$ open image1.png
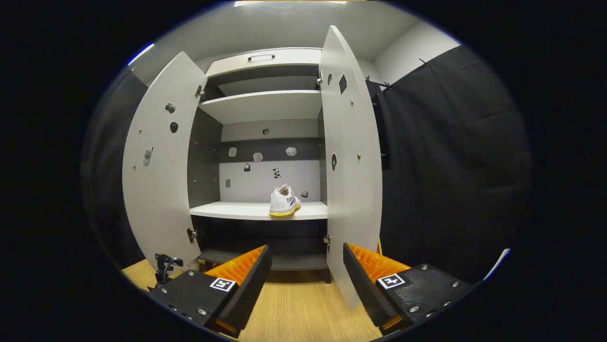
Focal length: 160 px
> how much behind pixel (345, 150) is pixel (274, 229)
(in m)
0.417m
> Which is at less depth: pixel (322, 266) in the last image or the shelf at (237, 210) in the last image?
pixel (322, 266) in the last image
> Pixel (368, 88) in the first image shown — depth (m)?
0.902m
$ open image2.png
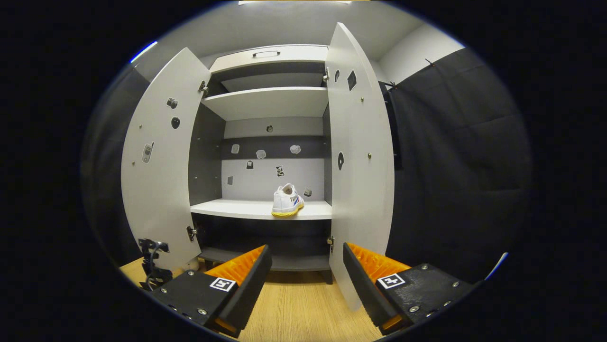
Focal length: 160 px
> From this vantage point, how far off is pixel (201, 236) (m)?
0.441m
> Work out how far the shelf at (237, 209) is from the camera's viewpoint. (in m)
0.465m
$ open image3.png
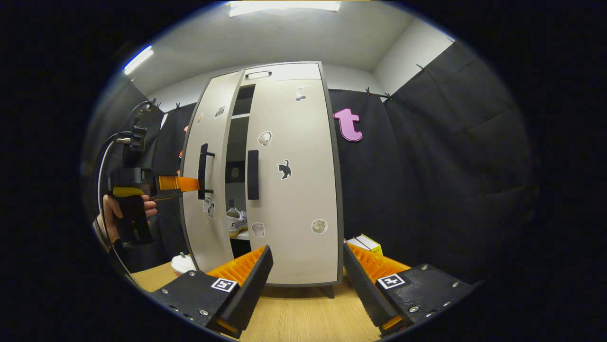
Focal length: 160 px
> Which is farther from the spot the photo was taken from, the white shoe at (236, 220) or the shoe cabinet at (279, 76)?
the shoe cabinet
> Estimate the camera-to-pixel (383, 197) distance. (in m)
0.828m
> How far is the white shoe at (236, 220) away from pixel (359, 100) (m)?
1.182m
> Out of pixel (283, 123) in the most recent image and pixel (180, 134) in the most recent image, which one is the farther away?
pixel (180, 134) in the most recent image
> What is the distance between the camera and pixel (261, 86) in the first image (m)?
0.597m
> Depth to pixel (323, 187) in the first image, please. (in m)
0.631m
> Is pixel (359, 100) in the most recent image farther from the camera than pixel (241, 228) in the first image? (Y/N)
Y
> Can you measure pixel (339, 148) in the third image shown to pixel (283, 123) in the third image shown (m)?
0.544m
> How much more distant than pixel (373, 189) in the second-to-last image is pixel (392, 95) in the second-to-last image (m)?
0.699m
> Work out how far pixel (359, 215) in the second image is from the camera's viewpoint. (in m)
0.223m
